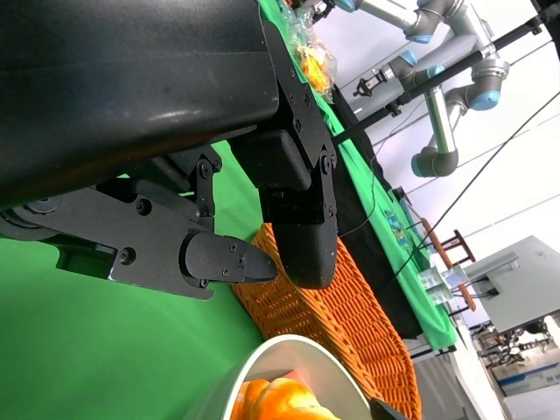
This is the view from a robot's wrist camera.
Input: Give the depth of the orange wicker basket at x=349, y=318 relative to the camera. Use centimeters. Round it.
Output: 48 centimeters
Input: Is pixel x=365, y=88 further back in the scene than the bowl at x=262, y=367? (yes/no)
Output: Yes
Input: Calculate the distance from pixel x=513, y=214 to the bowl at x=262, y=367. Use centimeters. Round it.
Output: 200 centimeters
